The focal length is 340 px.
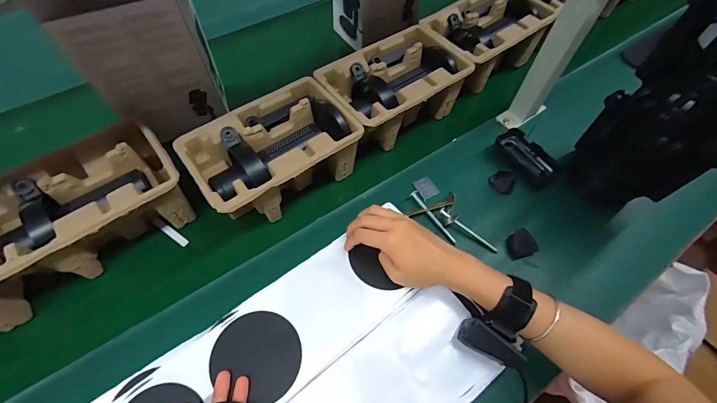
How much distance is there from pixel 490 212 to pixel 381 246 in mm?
226

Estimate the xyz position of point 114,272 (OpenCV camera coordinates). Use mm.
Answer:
(-346, 100, 484)

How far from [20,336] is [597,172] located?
83.3 cm

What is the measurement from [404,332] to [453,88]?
15.57 inches

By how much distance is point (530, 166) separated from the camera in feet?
1.865

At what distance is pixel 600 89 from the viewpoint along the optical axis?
0.645 m

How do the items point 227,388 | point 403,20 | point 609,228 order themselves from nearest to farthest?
1. point 227,388
2. point 609,228
3. point 403,20

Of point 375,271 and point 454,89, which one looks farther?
point 454,89

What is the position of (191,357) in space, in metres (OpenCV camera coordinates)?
(-0.179, 0.167, 0.366)

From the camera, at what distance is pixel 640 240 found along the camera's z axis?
497mm

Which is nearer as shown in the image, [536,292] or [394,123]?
[536,292]

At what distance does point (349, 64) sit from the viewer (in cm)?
55.3

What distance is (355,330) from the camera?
1.284ft

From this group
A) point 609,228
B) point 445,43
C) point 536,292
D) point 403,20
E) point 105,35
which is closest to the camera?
point 536,292

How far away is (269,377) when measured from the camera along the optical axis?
35.6 cm

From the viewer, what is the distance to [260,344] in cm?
37.4

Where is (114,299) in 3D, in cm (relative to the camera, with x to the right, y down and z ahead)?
(-34.6, 13.9, 48.4)

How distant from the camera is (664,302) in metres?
0.810

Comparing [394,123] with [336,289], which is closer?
[336,289]

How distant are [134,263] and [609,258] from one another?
68.5cm

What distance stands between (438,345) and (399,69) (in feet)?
1.433

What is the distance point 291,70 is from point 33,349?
68.0 cm

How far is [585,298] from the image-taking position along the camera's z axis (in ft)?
1.526
